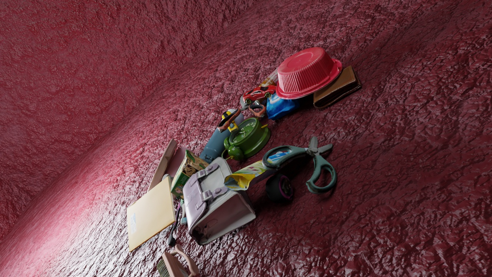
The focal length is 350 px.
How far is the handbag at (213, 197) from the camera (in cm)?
81.9
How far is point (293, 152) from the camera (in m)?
0.70
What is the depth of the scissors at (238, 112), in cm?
104.2
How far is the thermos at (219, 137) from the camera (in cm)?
110.1
